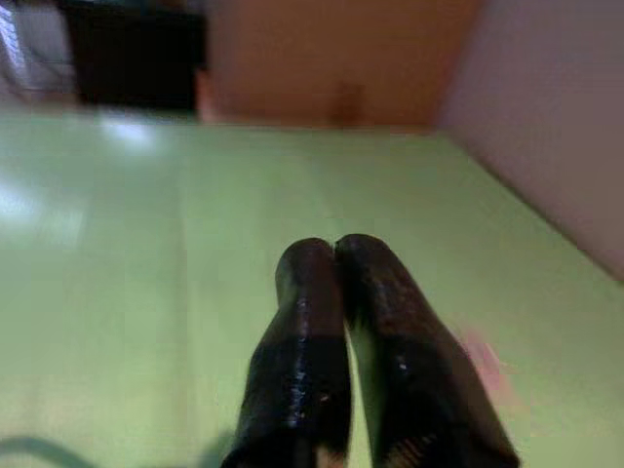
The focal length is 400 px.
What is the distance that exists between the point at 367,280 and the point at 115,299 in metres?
0.20

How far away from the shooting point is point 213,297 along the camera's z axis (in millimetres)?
246

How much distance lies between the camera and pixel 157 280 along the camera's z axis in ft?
0.81

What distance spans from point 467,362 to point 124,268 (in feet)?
0.78

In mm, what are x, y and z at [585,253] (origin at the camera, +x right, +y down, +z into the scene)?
(281, 22, 392)

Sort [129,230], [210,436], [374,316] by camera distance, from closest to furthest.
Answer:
[374,316], [210,436], [129,230]

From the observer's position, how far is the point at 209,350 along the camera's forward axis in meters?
0.22

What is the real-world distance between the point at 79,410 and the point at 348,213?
0.821ft

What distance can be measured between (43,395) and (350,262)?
0.18m

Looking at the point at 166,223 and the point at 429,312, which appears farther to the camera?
the point at 166,223

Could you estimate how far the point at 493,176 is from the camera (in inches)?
20.19

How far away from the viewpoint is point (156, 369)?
20.1 cm

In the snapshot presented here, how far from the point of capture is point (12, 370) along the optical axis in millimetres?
187

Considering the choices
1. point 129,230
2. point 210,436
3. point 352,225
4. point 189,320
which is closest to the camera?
point 210,436

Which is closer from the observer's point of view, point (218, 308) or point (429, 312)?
point (429, 312)

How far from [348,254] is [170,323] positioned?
6.83 inches

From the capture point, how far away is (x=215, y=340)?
0.22 meters

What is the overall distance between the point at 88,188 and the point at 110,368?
6.84 inches

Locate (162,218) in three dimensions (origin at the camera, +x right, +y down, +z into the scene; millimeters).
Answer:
(-115, -10, 298)

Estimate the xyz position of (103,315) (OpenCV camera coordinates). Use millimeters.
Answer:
(-118, 48, 220)

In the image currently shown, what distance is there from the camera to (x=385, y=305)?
6.8cm

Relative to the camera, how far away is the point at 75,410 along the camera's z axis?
0.582 feet
